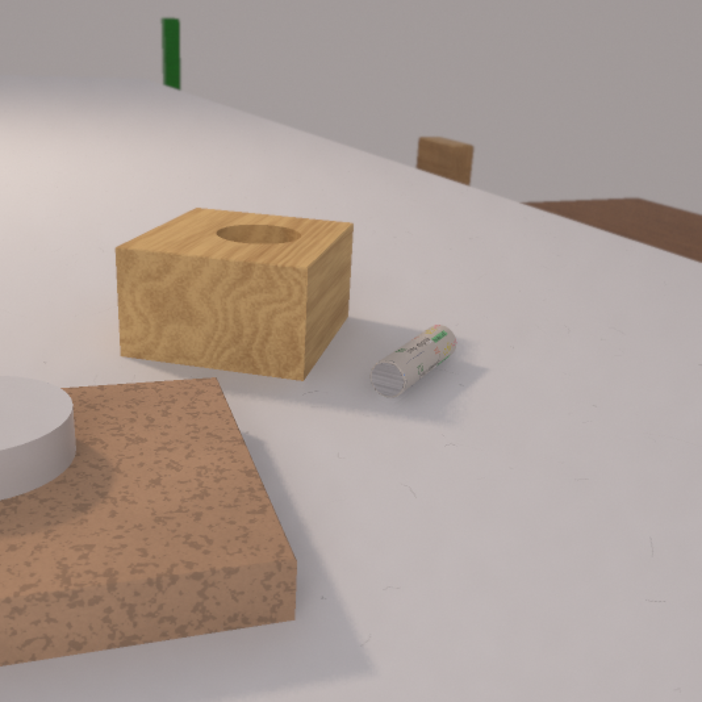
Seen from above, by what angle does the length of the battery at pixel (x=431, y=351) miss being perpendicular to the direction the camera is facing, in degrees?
62
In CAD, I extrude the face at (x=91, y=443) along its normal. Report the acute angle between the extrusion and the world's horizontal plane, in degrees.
90
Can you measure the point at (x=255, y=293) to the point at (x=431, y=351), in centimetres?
7
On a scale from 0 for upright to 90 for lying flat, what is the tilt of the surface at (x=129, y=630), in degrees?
0
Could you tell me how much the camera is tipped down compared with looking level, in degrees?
21
